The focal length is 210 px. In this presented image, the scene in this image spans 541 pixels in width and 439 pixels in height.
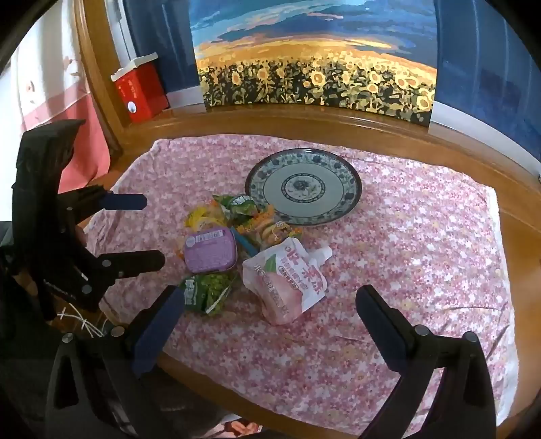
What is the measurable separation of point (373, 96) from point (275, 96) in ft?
0.636

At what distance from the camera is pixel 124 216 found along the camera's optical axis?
32.6 cm

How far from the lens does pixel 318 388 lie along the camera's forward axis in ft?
0.446

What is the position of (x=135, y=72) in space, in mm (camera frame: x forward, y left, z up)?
(390, 406, 460)

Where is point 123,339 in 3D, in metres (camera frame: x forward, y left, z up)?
(0.054, 0.055, -0.042)

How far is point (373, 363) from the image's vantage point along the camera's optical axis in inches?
5.70

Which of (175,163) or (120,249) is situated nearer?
(120,249)

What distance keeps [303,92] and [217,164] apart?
0.222 m

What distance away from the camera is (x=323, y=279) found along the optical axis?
21.1cm

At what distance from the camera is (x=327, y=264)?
0.758 feet

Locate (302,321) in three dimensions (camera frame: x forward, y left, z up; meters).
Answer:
(0.193, -0.031, -0.096)

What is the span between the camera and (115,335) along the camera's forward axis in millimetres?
54

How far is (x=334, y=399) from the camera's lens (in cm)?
12.6

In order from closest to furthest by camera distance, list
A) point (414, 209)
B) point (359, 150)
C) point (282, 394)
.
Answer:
point (282, 394), point (414, 209), point (359, 150)

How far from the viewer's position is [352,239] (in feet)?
0.812

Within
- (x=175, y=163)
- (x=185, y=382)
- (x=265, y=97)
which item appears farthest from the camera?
(x=175, y=163)

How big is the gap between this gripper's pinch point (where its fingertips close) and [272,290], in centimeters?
5.5

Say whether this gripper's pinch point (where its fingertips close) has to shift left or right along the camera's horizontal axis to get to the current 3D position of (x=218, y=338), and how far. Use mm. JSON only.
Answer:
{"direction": "left", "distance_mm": 51}

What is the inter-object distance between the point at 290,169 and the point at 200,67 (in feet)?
1.094

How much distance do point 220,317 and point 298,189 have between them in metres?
0.215

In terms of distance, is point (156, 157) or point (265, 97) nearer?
point (265, 97)

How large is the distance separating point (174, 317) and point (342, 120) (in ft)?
1.193

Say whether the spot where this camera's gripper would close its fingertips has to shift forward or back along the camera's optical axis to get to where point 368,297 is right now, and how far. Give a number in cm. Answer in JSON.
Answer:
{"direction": "back", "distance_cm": 4.1}

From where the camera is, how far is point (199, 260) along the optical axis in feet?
0.688

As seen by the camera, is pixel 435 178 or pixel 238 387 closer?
pixel 238 387

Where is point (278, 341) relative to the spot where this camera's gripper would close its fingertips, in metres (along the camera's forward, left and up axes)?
(0.043, -0.006, -0.071)

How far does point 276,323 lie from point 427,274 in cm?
18.7
